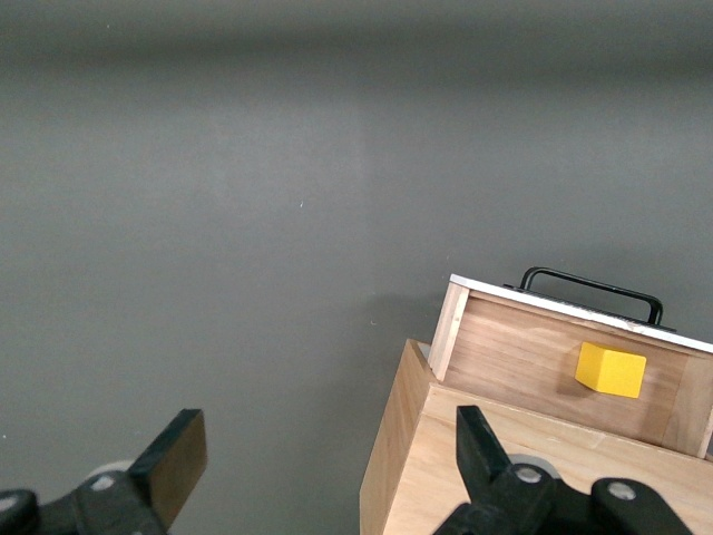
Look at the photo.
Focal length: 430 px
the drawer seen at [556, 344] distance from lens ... 52.0 centimetres
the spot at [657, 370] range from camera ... 52.2 centimetres
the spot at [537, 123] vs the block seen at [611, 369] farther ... the spot at [537, 123]
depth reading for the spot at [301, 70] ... 61.4 centimetres
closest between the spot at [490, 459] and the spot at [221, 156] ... the spot at [490, 459]
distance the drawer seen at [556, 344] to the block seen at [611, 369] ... 6.4 centimetres
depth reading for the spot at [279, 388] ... 65.5 centimetres
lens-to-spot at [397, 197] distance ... 63.1 centimetres
